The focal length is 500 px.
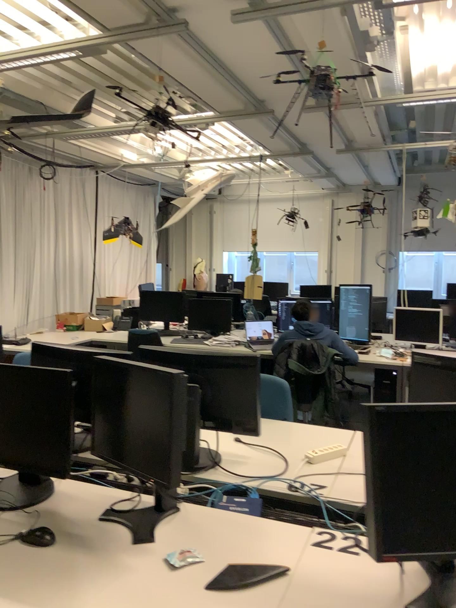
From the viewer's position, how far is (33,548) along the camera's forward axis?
1475 millimetres

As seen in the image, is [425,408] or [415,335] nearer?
[425,408]

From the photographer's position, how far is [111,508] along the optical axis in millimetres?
1710

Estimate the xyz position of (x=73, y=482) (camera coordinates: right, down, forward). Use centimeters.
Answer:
(-58, 70, 192)

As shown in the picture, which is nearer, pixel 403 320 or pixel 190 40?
pixel 190 40

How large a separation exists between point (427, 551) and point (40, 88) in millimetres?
4313

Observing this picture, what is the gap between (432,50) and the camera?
11.9ft

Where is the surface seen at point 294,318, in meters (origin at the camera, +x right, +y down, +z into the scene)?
(0.59, 0.18, 4.45)

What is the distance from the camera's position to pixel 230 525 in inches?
63.4

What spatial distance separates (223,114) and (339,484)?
3313 millimetres

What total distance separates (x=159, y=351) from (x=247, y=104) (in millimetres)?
2598

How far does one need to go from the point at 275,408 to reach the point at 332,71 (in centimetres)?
173

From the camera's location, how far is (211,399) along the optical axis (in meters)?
2.12

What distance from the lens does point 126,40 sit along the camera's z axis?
2834 millimetres

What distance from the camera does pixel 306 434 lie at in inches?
95.5

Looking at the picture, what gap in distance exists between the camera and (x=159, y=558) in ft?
4.69

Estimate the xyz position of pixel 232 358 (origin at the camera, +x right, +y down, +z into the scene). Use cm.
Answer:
(2, 25, 208)

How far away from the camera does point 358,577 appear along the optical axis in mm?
1349

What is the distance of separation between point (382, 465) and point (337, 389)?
3428mm

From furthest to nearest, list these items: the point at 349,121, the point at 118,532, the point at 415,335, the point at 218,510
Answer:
the point at 415,335 → the point at 349,121 → the point at 218,510 → the point at 118,532

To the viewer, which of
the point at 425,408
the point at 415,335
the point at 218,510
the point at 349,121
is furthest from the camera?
the point at 415,335

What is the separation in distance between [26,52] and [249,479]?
2.87 metres

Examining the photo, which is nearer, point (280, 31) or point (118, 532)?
point (118, 532)
